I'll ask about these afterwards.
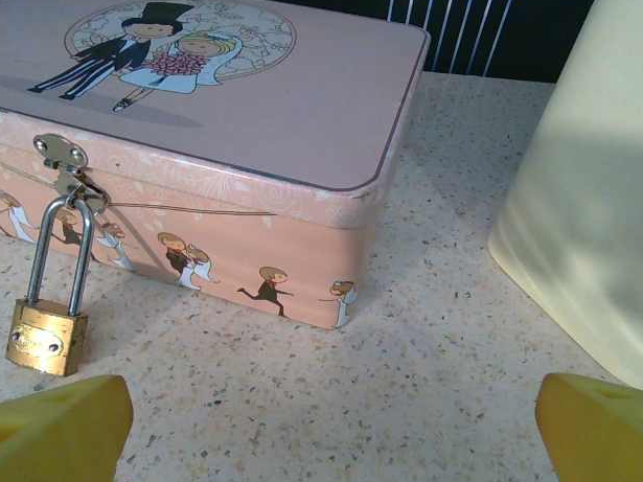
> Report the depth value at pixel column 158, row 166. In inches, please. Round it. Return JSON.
{"estimate_in": 6}
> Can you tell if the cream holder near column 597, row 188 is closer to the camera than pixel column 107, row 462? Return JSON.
{"estimate": false}
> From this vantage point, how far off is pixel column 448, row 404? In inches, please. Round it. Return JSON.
{"estimate_in": 7}
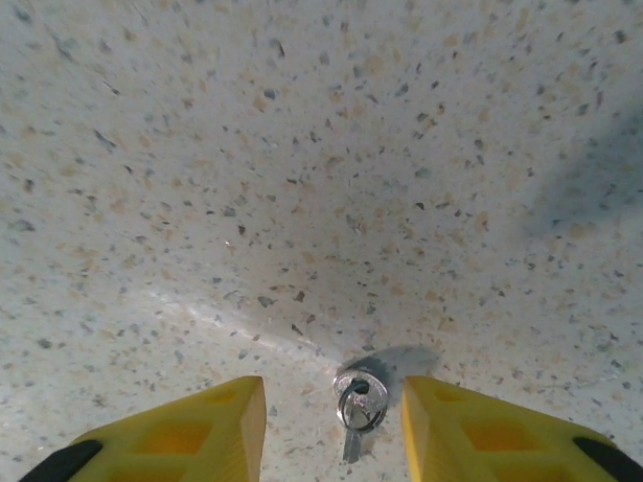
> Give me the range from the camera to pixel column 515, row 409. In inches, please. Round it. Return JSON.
{"estimate_in": 3}
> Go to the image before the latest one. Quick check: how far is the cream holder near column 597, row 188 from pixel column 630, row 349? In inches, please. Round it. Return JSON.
{"estimate_in": 3}
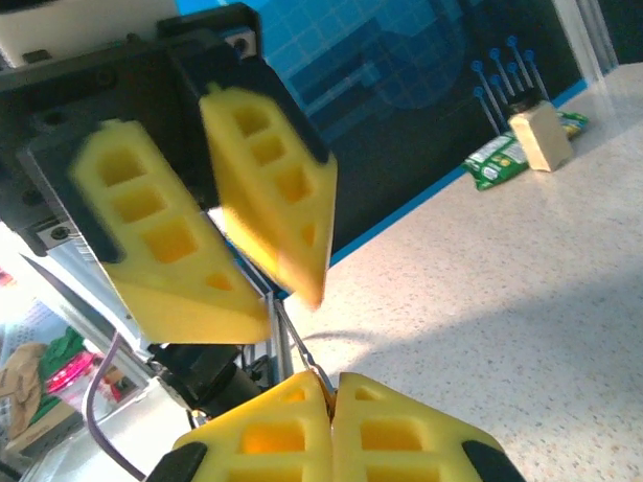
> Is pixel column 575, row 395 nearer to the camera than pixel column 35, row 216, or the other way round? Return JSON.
{"estimate": "pixel column 35, row 216"}
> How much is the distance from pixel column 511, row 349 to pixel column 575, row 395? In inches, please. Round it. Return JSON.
{"estimate_in": 3}
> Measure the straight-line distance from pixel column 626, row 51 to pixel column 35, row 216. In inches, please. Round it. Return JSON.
{"estimate_in": 35}
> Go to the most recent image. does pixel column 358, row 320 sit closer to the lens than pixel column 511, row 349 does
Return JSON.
{"estimate": false}
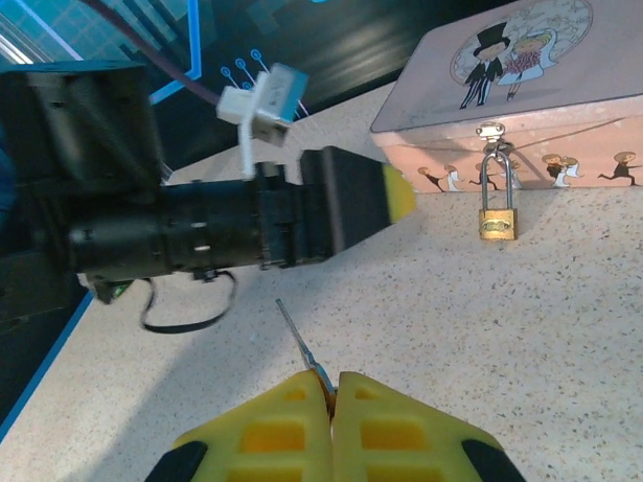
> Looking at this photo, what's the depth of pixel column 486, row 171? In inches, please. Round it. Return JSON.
{"estimate_in": 14}
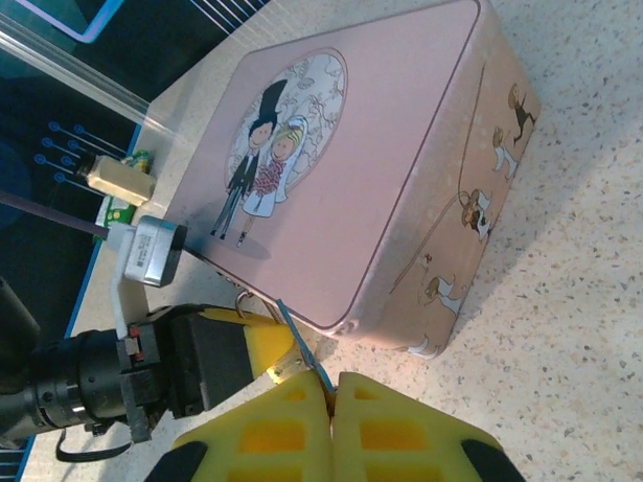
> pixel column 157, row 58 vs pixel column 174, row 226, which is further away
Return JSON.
{"estimate": "pixel column 157, row 58"}
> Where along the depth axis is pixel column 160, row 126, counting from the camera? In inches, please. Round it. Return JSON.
{"estimate_in": 30}
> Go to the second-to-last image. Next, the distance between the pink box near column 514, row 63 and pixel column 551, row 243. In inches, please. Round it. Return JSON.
{"estimate_in": 6}
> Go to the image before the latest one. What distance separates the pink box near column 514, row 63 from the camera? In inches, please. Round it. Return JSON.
{"estimate_in": 13}
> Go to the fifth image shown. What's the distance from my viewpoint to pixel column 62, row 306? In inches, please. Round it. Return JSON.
{"estimate_in": 30}
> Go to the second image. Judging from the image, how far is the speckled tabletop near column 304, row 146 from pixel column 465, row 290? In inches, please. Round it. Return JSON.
{"estimate_in": 2}
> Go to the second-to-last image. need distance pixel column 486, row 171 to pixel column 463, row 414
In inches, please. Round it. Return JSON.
{"estimate_in": 8}
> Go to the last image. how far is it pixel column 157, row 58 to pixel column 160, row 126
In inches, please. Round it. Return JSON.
{"estimate_in": 5}
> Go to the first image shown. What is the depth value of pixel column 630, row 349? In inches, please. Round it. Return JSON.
{"estimate_in": 7}
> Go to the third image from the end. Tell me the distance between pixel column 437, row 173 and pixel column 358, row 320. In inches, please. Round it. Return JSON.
{"estimate_in": 15}
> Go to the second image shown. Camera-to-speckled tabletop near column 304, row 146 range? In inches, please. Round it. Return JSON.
{"estimate_in": 4}
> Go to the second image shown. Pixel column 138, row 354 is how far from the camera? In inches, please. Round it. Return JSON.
{"estimate_in": 5}
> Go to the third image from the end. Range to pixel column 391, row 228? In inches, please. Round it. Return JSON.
{"estimate_in": 28}
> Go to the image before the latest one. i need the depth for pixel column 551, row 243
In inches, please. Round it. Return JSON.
{"estimate_in": 13}
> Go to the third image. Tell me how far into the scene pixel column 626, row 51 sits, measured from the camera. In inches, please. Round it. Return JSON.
{"estimate_in": 27}
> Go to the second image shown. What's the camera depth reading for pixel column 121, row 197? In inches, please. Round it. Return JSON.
{"estimate_in": 4}
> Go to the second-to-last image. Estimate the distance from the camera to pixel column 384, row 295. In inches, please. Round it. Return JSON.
{"estimate_in": 15}
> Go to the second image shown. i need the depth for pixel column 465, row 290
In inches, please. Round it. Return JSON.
{"estimate_in": 4}
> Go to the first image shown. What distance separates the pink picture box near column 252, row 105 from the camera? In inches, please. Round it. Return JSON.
{"estimate_in": 7}
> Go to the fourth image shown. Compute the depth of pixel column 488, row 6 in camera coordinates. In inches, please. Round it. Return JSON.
{"estimate_in": 21}
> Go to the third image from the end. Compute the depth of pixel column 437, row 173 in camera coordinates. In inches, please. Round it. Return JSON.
{"estimate_in": 31}
